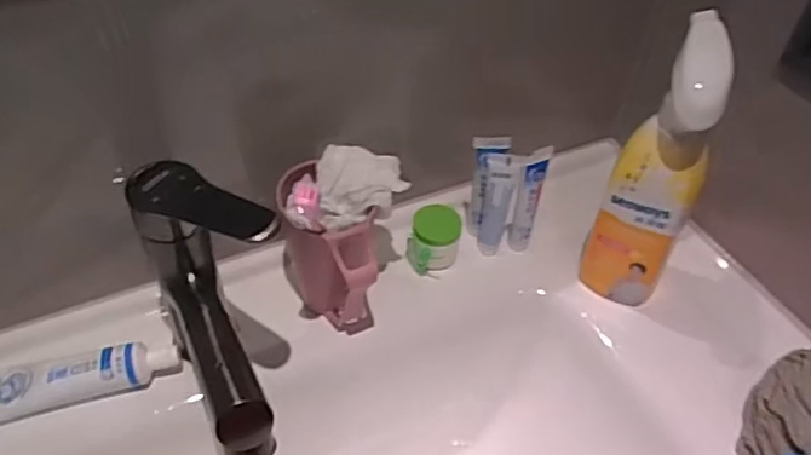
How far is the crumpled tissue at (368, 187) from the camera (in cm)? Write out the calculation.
Endpoints: (316, 184), (410, 184)
Physical span ≈ 7.1 cm
Span in pixels = 410 - 316 = 94 px
Focal length ≈ 690 px
Distance = focal length * physical span / span in pixels = 690 * 7.1 / 94 = 52.1 cm
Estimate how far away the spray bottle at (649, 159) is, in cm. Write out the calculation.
Endpoints: (727, 29), (602, 295)
Physical span ≈ 23.1 cm
Span in pixels = sqrt((727 - 602)^2 + (295 - 29)^2) = 294 px
Distance = focal length * physical span / span in pixels = 690 * 23.1 / 294 = 54.2 cm
